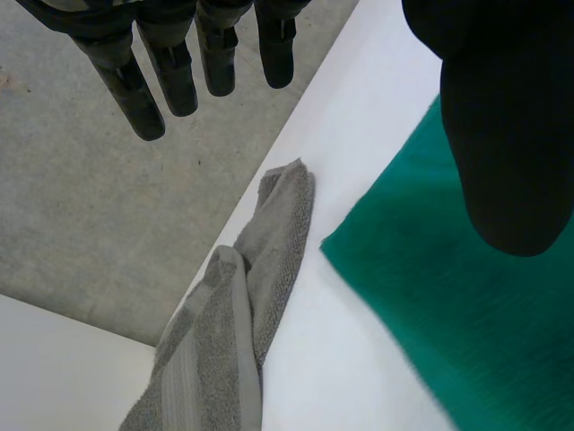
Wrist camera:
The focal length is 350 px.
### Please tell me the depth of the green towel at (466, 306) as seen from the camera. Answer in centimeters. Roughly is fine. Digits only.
17

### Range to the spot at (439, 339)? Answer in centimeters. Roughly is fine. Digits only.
17

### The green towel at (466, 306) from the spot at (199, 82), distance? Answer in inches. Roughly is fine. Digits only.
22

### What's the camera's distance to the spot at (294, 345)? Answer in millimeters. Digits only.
277

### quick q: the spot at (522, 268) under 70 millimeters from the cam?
No

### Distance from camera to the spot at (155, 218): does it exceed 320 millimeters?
Yes

